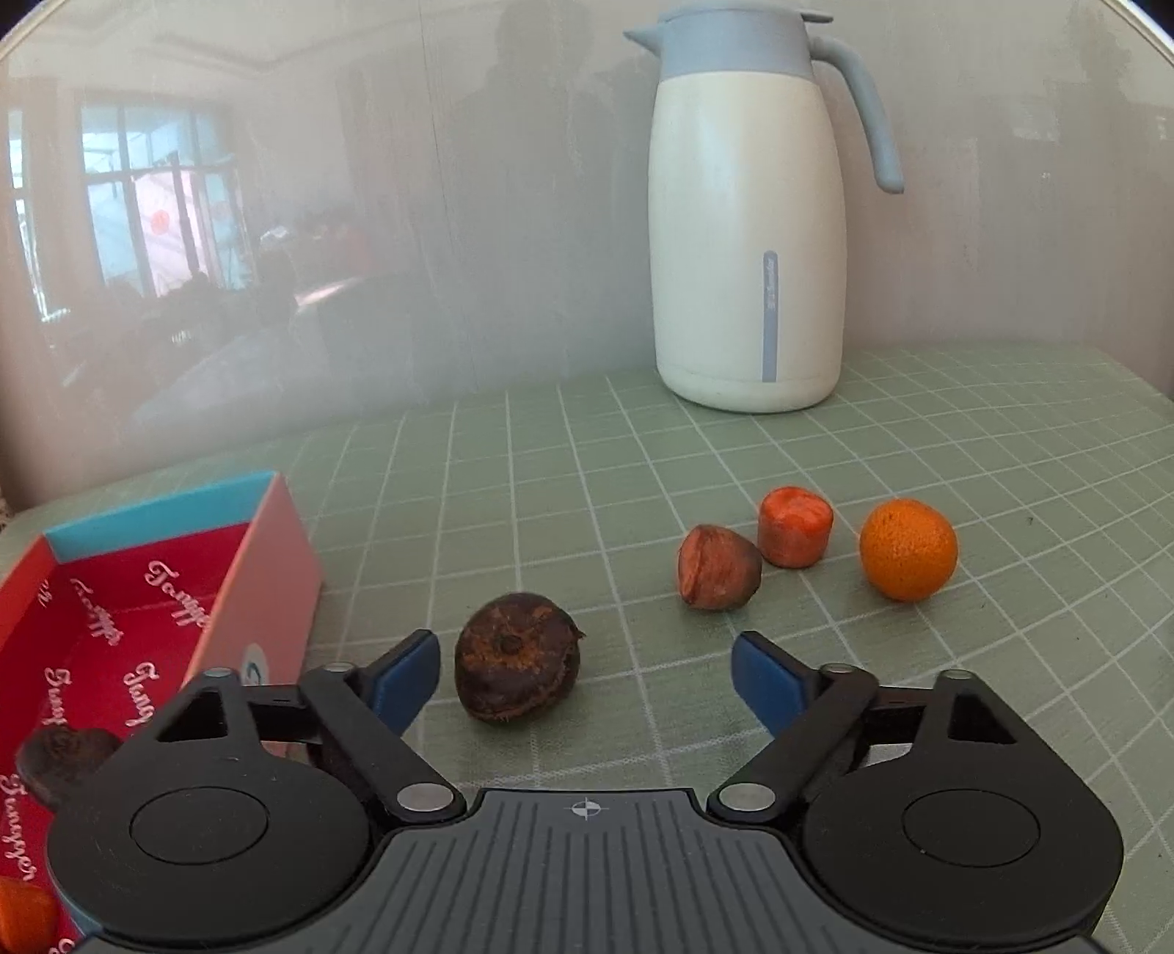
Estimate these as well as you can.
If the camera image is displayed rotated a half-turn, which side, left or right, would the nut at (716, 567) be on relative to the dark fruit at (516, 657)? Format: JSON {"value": "left"}
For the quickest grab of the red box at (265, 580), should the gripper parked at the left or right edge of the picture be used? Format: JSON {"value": "left"}
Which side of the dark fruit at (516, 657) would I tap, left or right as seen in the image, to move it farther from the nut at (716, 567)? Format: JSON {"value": "right"}
